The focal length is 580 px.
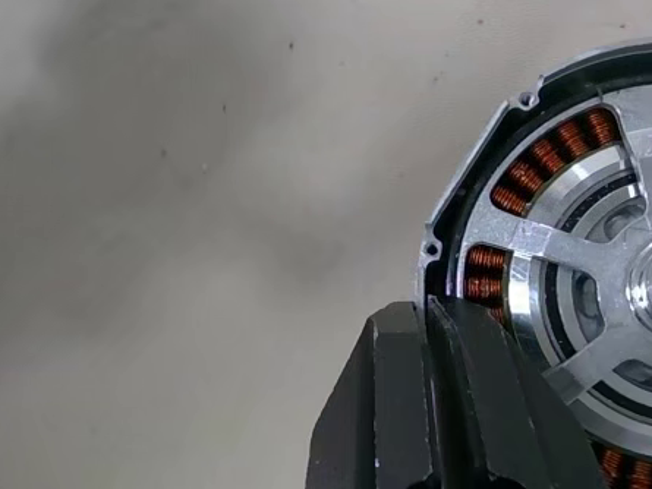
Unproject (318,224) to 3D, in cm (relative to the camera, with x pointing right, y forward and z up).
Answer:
(-0.2, 15.0, 0.5)

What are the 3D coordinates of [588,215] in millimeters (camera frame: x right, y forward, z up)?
(45, 97, 5)

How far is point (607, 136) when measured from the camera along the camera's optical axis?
0.10 metres

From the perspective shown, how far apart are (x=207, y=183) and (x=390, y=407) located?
10.7 centimetres

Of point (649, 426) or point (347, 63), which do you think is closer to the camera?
point (649, 426)

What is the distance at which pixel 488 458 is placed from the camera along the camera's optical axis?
0.06 m

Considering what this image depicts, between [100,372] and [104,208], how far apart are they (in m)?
0.05

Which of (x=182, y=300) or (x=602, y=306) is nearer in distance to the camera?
(x=602, y=306)

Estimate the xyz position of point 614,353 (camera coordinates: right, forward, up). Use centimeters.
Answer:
(4.7, 9.2, -1.8)

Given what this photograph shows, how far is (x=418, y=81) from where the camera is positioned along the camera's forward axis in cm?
15.7

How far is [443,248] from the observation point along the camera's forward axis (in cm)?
10.4

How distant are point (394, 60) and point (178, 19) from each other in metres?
0.07

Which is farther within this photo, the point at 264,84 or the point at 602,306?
the point at 264,84

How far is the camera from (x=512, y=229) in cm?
9.7

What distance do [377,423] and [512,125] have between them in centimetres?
6.1

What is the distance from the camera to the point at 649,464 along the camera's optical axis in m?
0.09

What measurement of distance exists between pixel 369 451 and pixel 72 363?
0.377 feet

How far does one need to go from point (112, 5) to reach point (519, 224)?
0.515 ft

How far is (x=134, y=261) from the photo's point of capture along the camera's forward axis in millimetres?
159

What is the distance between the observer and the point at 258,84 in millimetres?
167

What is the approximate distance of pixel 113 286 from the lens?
15.8 centimetres
